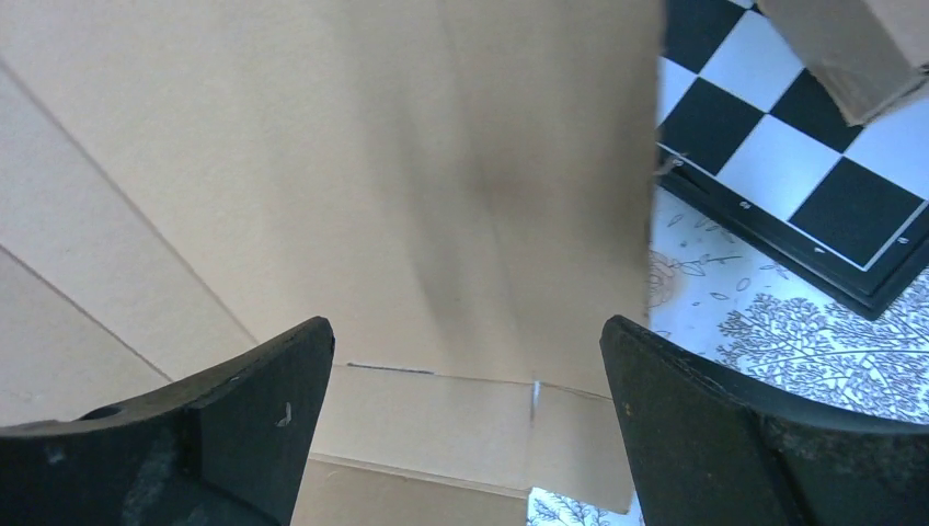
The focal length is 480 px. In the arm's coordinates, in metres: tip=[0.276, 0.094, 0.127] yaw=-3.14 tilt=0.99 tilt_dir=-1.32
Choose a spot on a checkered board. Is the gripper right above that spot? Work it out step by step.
Checkered board: at (811, 183)
Where the gripper would land: (543, 316)
Offset right in the picture ~ 0.122 m
Offset up in the picture ~ 0.059 m
Picture right, in the arm's axes = (cos(yaw), sin(yaw)) = (cos(-3.14), sin(-3.14)) = (-1.000, -0.002)
Picture up, in the arm's axes = (-sin(yaw), cos(yaw)) = (0.002, -1.000)
Move = offset right * picture right + offset up * picture up = 0.122 * (-1.000, -0.002) + 0.059 * (0.002, -1.000) = (-0.122, -0.059) m
New position = tip + move = (0.276, 0.094) + (-0.122, -0.059) = (0.154, 0.035) m
Length of the move = sqrt((-0.122)**2 + (-0.059)**2) = 0.136 m
Lined up (within 0.02 m)? 0.136 >= 0.02, so no
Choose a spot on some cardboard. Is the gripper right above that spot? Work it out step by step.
Cardboard: at (856, 38)
Where the gripper would land: (543, 316)
Offset right in the picture ~ 0.129 m
Offset up in the picture ~ 0.104 m
Picture right, in the arm's axes = (cos(yaw), sin(yaw)) = (cos(-3.14), sin(-3.14)) = (-1.000, -0.002)
Picture up, in the arm's axes = (-sin(yaw), cos(yaw)) = (0.002, -1.000)
Move = offset right * picture right + offset up * picture up = 0.129 * (-1.000, -0.002) + 0.104 * (0.002, -1.000) = (-0.129, -0.104) m
New position = tip + move = (0.276, 0.094) + (-0.129, -0.104) = (0.147, -0.010) m
Length of the move = sqrt((-0.129)**2 + (-0.104)**2) = 0.166 m
Lined up (within 0.02 m)? 0.166 >= 0.02, so no
